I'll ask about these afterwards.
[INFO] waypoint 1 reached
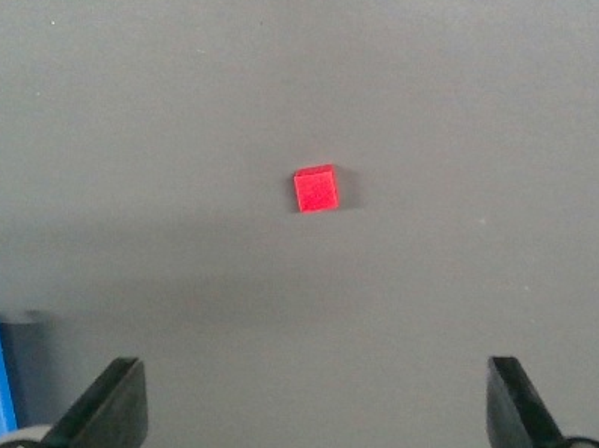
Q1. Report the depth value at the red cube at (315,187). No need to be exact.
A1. The distance from the camera to the red cube at (315,187) comes out to 55 cm.

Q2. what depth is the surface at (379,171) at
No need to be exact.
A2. The surface at (379,171) is at a depth of 57 cm.

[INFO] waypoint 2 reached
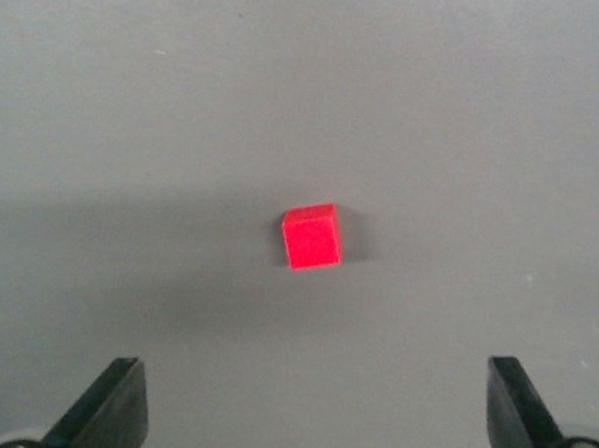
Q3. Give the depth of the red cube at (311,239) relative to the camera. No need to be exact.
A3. The red cube at (311,239) is at a depth of 41 cm.

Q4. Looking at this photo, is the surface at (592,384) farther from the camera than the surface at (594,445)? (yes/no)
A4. Yes.

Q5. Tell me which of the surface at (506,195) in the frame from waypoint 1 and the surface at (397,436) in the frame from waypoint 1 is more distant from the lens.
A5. From the camera's viewpoint, the farther of the surface at (506,195) in the frame from waypoint 1 and the surface at (397,436) in the frame from waypoint 1 is the surface at (397,436) in the frame from waypoint 1.

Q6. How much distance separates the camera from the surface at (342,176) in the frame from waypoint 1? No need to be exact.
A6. The surface at (342,176) in the frame from waypoint 1 has a depth from the camera of 58 cm.

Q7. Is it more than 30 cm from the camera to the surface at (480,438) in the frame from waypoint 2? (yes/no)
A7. Yes.

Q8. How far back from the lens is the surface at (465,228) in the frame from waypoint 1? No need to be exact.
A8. The distance between the lens and the surface at (465,228) in the frame from waypoint 1 is 58 cm.

